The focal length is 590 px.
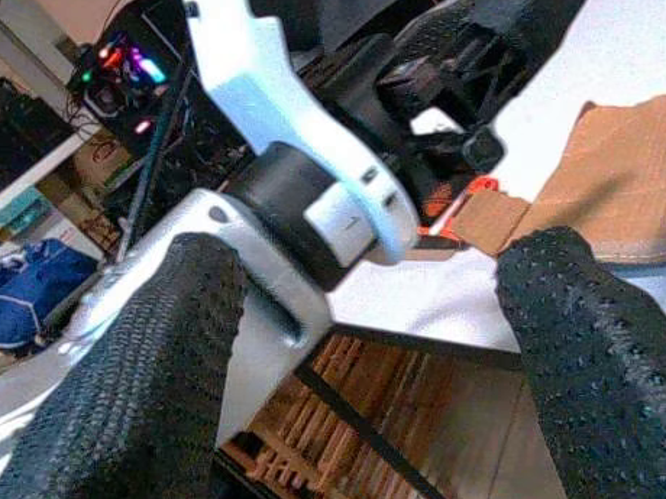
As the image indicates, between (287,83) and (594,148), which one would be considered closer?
(287,83)

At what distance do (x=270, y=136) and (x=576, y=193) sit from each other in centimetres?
18.8

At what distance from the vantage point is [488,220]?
1.069ft

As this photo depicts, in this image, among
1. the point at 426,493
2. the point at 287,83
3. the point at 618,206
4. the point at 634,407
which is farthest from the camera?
the point at 426,493

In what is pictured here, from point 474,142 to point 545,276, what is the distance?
3.49 inches

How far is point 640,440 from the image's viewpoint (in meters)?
0.064

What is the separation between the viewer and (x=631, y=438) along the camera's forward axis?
2.57 inches

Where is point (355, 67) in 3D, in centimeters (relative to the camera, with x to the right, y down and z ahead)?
(0.7, -5.6, 17.4)

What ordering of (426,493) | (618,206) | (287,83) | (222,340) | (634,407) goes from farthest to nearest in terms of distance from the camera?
(426,493) > (618,206) > (287,83) > (222,340) > (634,407)

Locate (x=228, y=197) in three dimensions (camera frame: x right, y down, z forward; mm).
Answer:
(-29, -15, 162)

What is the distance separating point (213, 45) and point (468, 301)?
190mm

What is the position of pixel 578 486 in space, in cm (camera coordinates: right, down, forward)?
(3.1, 3.0, 7.6)

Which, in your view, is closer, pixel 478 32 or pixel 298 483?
pixel 478 32

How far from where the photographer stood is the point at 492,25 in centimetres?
16.5

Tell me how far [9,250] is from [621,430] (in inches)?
52.47

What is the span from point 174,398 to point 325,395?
0.798 m

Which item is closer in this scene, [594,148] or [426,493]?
[594,148]

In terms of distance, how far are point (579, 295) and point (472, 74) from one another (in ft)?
0.344

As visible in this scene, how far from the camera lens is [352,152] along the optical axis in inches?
6.38

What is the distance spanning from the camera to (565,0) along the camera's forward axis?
171mm

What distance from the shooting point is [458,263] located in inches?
13.00

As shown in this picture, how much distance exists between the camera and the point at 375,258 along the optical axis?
185 mm

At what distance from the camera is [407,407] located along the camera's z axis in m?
1.112
